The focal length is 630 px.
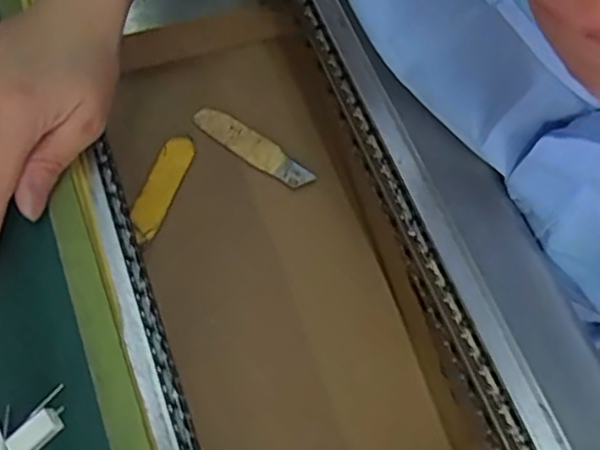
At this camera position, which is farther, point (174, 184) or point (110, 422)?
point (174, 184)

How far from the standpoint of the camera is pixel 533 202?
0.304 metres

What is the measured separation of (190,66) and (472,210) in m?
0.261

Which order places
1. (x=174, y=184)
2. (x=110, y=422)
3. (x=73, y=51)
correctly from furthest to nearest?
(x=174, y=184) > (x=73, y=51) > (x=110, y=422)

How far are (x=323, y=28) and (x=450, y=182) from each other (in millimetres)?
124

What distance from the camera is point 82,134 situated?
304mm

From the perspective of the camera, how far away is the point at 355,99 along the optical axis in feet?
1.179

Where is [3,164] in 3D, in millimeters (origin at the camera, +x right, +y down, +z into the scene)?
(-134, -27, 285)

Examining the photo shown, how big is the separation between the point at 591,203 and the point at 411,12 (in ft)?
0.388

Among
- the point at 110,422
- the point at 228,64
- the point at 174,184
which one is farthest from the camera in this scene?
the point at 228,64

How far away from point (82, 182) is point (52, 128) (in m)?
0.033

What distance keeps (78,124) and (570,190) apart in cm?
22.7

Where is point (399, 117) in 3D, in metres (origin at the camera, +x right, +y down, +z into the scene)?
(0.053, -0.056, 0.335)

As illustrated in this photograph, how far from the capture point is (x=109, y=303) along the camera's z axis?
0.959 ft

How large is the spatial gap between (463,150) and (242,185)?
0.178 meters

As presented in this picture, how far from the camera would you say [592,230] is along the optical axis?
296 millimetres

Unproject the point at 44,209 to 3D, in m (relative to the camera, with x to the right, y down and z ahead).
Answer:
(-0.122, -0.007, 0.300)

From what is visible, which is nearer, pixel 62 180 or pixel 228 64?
pixel 62 180

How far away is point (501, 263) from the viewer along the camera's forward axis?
315 mm

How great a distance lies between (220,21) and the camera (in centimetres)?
48.1

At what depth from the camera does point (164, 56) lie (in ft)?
1.546

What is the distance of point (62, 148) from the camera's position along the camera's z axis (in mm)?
300
